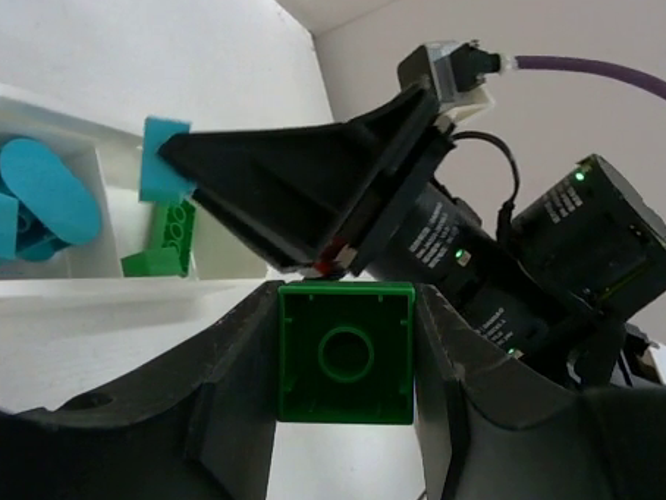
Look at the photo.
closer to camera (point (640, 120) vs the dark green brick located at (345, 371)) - The dark green brick located at (345, 371).
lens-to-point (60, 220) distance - 30.6 cm.
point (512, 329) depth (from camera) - 28.3 cm.
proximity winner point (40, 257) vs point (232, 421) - Point (232, 421).
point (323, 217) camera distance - 25.3 cm.
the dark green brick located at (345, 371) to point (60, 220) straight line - 23.1 cm.
